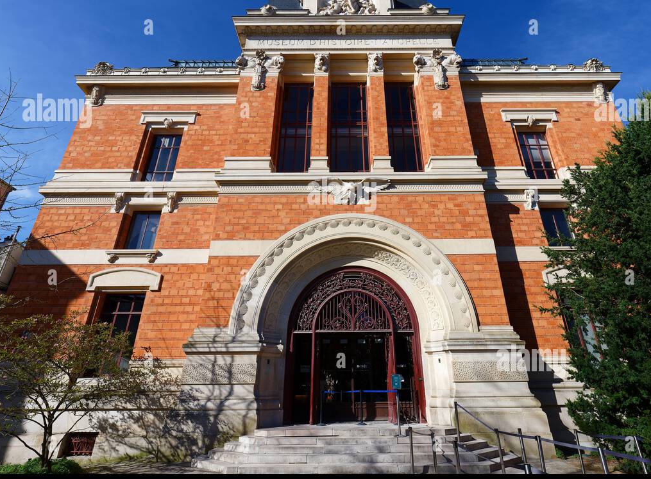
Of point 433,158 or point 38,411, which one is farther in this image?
point 433,158

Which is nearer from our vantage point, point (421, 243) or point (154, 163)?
point (421, 243)

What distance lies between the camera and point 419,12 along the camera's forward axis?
14266 mm

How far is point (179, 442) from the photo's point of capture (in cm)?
970

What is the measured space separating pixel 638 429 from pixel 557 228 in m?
6.86

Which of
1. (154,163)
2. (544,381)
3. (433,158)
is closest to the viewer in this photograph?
(544,381)

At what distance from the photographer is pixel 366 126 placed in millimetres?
14178

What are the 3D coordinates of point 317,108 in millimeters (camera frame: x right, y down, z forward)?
(-281, -5126, 13762)

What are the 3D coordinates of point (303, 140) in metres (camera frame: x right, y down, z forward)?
(-0.88, -3.99, 14.26)

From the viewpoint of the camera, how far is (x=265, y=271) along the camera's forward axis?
11.1 metres

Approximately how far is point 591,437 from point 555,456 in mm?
1058

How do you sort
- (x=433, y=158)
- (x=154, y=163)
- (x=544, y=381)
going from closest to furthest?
(x=544, y=381), (x=433, y=158), (x=154, y=163)

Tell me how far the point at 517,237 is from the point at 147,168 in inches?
568

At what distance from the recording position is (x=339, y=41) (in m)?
14.5

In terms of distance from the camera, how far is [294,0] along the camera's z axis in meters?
16.1

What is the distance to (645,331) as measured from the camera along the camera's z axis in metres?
8.09

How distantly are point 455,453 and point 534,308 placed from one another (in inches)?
262

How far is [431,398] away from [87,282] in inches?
454

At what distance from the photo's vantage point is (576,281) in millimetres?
9510

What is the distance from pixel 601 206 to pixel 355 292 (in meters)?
7.40

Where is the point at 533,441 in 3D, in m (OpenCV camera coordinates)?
(5.36, 5.17, 9.18)

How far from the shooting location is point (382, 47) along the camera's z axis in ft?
47.1
